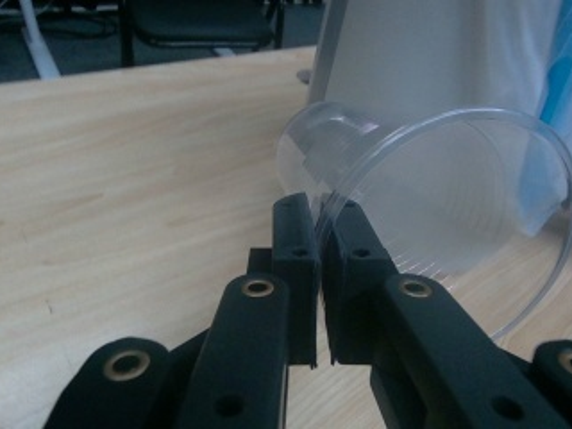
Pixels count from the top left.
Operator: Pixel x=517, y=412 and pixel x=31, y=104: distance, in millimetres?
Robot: Approximately 456 mm.
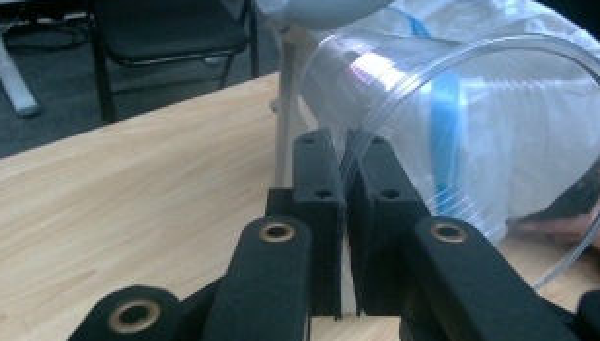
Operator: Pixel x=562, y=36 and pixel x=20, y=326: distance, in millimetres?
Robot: Approximately 461 mm.
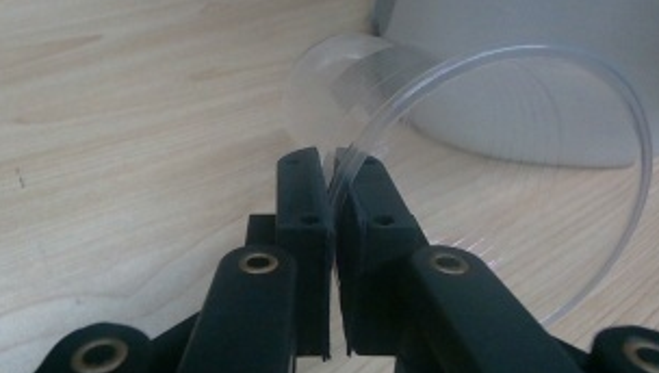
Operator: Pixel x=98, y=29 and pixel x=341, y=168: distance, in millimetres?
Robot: Approximately 233 mm.
